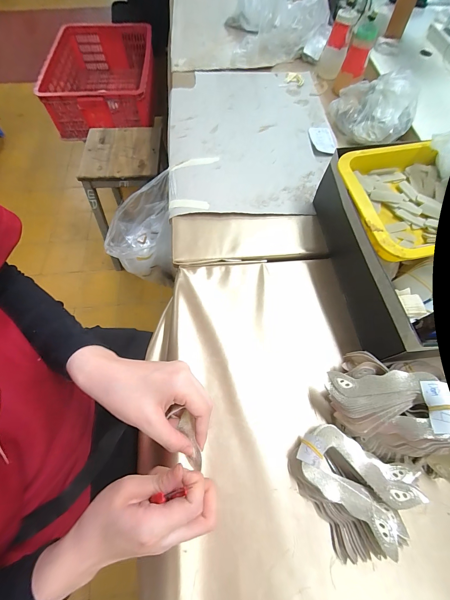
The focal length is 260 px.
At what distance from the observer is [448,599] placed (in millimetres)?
276

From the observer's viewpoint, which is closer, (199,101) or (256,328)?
(256,328)

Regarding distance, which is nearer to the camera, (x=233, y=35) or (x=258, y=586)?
(x=258, y=586)

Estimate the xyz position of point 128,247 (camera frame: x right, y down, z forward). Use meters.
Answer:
(-0.232, -0.126, 0.619)

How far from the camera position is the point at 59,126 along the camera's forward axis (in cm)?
104.8

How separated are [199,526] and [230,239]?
15.50 inches

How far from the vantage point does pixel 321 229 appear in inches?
19.30

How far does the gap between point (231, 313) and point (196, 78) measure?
2.193ft

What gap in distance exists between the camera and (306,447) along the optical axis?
319 millimetres

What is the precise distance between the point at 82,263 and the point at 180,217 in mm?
997

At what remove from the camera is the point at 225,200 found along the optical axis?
1.632 ft

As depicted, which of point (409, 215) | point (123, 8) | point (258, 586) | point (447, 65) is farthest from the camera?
point (123, 8)

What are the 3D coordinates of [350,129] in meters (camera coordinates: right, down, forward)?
(0.274, -0.373, 0.564)

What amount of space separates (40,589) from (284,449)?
27.2 cm

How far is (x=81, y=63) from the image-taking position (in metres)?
1.21

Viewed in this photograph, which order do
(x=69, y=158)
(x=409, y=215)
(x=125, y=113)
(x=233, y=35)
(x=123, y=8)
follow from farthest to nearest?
1. (x=69, y=158)
2. (x=123, y=8)
3. (x=125, y=113)
4. (x=233, y=35)
5. (x=409, y=215)

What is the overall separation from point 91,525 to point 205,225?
0.43m

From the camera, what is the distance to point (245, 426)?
0.35 m

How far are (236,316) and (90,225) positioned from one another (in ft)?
3.97

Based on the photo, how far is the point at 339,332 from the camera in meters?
0.44

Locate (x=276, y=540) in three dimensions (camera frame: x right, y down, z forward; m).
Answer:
(0.060, 0.279, 0.299)

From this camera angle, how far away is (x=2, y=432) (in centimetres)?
24.5
